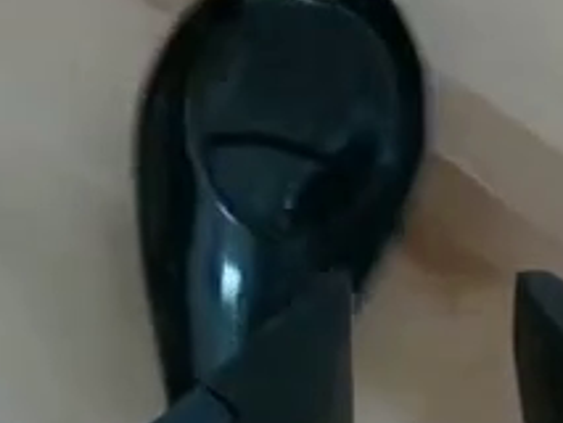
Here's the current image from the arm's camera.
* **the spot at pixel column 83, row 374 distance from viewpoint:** 6.6 inches
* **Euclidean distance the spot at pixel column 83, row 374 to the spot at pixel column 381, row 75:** 3.1 inches
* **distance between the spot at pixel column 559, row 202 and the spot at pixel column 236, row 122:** 2.3 inches
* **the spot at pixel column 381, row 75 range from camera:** 5.8 inches
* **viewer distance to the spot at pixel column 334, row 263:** 5.7 inches
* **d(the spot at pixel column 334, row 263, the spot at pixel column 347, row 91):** 1.2 inches
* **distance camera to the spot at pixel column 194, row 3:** 6.3 inches
